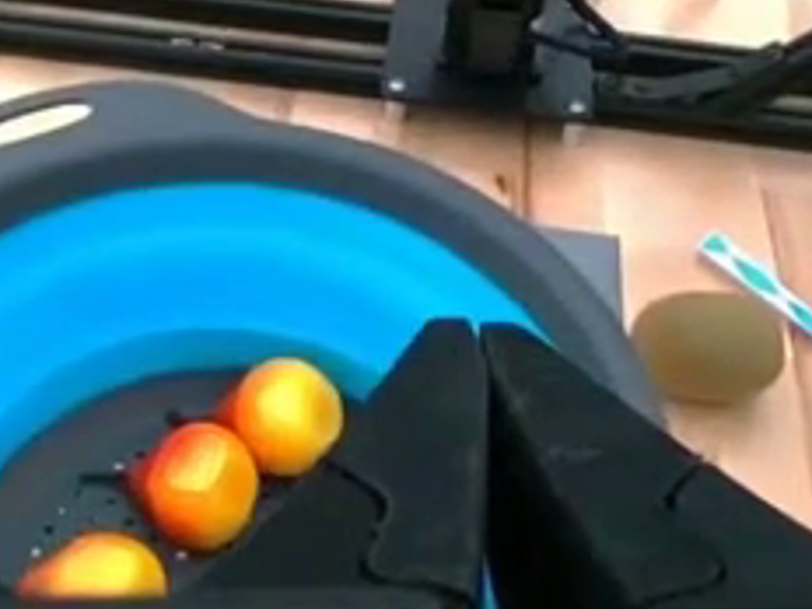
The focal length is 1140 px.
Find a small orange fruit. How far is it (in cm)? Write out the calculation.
Position in the image: (106, 565)
Endpoints: (36, 565), (162, 565)
Size in pixels = 162 − 36 = 126 px
Actual size ≈ 3.2 cm
Distance = focal length × actual size / size in pixels = 1140 × 3.2 / 126 = 29.0 cm
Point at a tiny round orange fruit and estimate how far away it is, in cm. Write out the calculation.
Position in the image: (285, 404)
Endpoints: (249, 450), (323, 376)
Size in pixels = √((323 − 249)² + (450 − 376)²) = 105 px
Actual size ≈ 2.9 cm
Distance = focal length × actual size / size in pixels = 1140 × 2.9 / 105 = 31.5 cm
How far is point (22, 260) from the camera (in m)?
0.295
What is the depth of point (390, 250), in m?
0.305
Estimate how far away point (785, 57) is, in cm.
65.0
